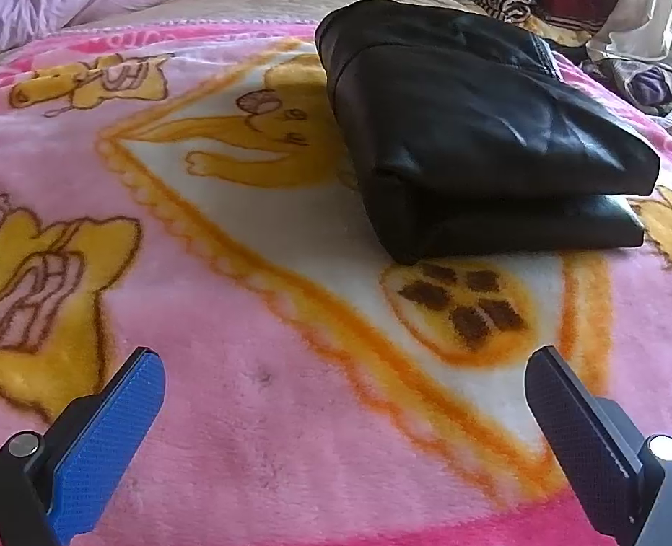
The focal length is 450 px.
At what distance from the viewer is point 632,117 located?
21.28 inches

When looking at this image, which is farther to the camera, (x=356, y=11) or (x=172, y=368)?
(x=356, y=11)

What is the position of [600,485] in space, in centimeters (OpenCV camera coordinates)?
(5.1, 4.3, 6.9)

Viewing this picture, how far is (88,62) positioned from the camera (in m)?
0.479

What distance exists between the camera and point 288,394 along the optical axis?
0.599 ft

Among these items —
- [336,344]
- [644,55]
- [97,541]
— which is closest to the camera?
[97,541]

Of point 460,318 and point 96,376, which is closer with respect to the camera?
point 96,376

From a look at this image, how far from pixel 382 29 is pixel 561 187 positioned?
0.211 m

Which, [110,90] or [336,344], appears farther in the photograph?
[110,90]

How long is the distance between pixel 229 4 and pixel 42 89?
26.16 inches

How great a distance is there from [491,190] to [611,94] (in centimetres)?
63.1

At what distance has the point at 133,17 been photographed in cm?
77.0

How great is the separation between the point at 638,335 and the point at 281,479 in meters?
0.222

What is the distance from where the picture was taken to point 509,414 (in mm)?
190

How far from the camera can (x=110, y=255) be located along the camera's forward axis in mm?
235

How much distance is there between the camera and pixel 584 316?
234 millimetres

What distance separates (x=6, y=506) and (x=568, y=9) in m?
2.009

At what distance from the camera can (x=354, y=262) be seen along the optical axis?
0.253 meters

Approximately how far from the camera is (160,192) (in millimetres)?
288

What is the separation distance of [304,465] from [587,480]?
0.374 ft

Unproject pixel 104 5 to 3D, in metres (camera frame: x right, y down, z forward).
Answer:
(-0.512, -0.568, 0.744)

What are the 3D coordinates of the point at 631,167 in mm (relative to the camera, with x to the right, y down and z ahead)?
(185, -62, 228)

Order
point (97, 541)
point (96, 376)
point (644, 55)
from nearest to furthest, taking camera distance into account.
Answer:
1. point (97, 541)
2. point (96, 376)
3. point (644, 55)
